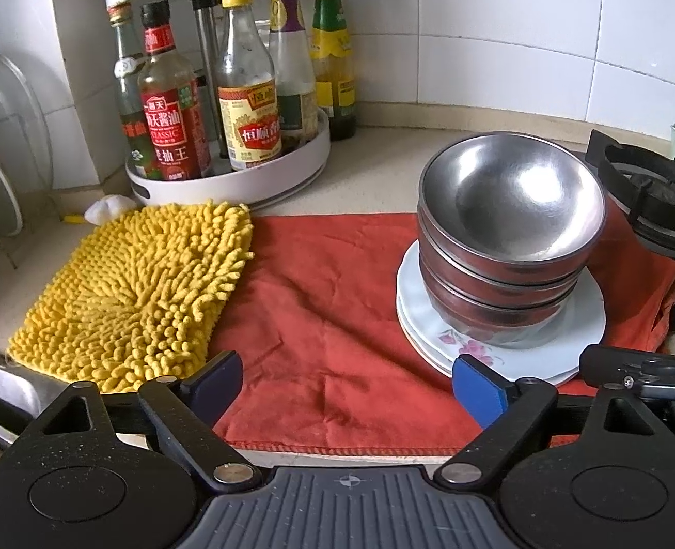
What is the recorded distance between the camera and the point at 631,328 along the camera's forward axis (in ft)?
0.831

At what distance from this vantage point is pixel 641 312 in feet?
0.858

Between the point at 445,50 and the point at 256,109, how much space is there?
14.52 inches

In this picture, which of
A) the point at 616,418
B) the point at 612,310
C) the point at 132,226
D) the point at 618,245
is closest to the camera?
the point at 616,418

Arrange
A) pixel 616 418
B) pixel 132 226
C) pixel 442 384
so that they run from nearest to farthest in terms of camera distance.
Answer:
1. pixel 616 418
2. pixel 442 384
3. pixel 132 226

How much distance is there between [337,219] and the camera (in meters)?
0.428

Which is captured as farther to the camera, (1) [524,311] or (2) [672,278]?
(2) [672,278]

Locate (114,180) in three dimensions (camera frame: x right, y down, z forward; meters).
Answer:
(-0.334, -0.139, 0.494)

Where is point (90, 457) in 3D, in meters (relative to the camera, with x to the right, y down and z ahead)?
(-0.048, 0.035, 0.057)

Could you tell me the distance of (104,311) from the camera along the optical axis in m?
0.324

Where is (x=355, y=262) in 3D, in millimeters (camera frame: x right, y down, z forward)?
(17, -12, 372)

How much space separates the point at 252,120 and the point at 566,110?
1.829 feet

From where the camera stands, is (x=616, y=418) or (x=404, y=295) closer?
(x=616, y=418)

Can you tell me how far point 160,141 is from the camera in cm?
37.8

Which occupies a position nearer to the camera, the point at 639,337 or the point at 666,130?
the point at 639,337

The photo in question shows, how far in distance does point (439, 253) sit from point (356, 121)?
18.24 inches

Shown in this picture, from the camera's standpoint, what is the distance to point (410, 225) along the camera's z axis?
1.341 feet

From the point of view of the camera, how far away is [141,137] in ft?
1.339

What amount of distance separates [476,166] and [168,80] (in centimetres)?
31.5

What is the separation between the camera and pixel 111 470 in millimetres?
55

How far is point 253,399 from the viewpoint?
258 mm

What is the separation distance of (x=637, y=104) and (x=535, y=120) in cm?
23.4

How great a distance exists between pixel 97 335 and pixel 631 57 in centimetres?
89.1
